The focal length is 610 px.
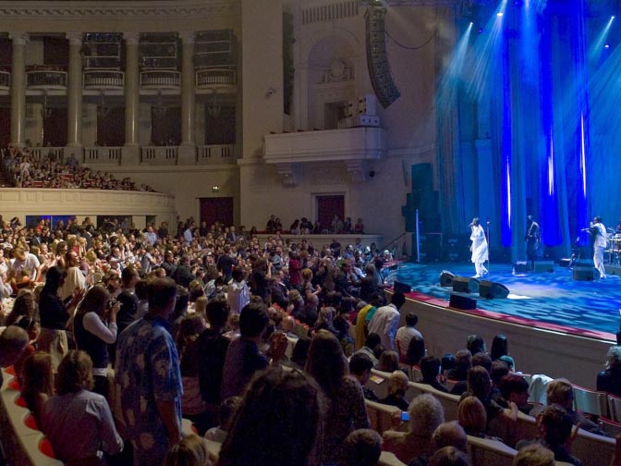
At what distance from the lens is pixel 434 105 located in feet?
70.6

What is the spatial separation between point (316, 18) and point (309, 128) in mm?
4349

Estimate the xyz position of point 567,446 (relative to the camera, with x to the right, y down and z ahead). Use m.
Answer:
(1.38, 1.14, 3.28)

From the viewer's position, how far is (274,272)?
1313 centimetres

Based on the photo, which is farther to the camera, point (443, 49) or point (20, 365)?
point (443, 49)

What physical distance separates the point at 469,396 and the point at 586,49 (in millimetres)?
17420

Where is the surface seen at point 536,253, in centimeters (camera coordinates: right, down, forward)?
(592, 55, 1608)

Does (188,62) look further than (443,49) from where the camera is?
Yes

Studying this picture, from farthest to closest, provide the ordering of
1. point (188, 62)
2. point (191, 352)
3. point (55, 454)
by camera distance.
point (188, 62), point (191, 352), point (55, 454)

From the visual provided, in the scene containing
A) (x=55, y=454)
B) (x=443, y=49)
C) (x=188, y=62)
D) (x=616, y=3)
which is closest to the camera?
(x=55, y=454)

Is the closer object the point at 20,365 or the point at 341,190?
the point at 20,365

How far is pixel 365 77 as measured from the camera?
23.4 meters

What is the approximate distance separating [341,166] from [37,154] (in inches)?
514

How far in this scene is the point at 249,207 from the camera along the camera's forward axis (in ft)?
82.2

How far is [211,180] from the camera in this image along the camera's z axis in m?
26.3

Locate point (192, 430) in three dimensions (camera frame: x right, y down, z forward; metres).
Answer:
(-0.66, 1.10, 3.39)

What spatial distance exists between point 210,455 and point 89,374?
773mm

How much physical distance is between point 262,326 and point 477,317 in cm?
628

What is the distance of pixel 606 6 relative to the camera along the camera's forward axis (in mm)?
17691

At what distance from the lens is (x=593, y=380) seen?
7195 millimetres

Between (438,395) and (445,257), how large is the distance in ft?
52.9

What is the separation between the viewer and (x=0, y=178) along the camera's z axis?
2279 cm

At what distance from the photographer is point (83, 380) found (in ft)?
9.63
